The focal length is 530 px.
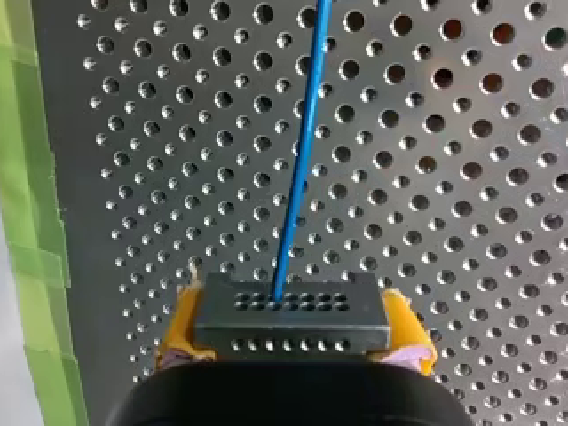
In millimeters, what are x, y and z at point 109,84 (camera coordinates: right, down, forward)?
(-89, -66, 276)

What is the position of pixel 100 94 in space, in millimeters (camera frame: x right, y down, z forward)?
(-95, -61, 278)

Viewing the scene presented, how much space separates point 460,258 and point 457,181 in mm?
42

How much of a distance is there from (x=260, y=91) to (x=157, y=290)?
5.84 inches

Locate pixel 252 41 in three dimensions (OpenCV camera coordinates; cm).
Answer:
(-1.4, -7.8, 24.5)

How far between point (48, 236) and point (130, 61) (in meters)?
0.134

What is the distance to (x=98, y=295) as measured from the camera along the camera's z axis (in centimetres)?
34.9

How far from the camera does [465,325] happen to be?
0.288m

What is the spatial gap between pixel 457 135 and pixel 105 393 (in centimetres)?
31.1

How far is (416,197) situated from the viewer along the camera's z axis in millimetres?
263

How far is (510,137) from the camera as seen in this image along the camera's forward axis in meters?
0.237

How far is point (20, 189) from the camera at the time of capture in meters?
0.322

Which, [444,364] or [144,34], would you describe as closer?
[144,34]

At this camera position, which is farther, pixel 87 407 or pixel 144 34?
pixel 87 407

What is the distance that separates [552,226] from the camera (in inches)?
9.92

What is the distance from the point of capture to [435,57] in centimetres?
22.9

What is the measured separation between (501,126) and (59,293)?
0.289 meters

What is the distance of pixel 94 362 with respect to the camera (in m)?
0.382

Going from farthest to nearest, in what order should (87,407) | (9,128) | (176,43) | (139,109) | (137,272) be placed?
(87,407)
(137,272)
(9,128)
(139,109)
(176,43)

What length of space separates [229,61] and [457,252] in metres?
0.146

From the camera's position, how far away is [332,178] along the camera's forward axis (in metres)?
0.267

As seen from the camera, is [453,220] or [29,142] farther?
[29,142]

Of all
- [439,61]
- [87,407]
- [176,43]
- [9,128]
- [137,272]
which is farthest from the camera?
[87,407]
